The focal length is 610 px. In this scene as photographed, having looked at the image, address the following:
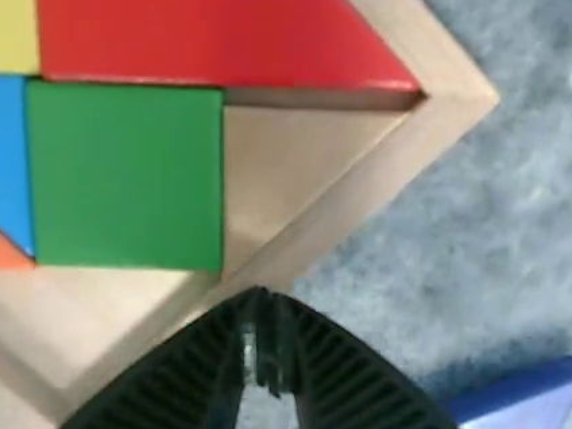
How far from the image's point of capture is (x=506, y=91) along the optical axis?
0.118 metres

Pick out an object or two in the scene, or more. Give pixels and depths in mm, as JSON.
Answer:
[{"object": "green square", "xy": [127, 173], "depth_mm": 113}]

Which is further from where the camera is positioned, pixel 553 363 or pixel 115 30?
pixel 553 363

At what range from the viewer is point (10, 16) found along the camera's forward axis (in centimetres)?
10.6

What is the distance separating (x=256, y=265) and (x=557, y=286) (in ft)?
0.210

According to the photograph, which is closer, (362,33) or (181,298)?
(362,33)

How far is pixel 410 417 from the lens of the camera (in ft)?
0.296

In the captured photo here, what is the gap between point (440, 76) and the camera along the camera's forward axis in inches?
4.30

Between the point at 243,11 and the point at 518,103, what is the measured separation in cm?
5.7

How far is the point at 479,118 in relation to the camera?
0.365 ft

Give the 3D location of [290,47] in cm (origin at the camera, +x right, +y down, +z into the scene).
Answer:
(0.1, -3.0, 10.7)

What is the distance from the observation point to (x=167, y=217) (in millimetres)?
115

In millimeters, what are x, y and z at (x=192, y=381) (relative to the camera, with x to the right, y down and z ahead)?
(-15, 26, 98)

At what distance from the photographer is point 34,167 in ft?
0.372

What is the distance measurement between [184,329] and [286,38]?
5.4 cm

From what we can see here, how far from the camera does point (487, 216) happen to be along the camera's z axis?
4.90 inches

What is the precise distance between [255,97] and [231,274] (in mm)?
35
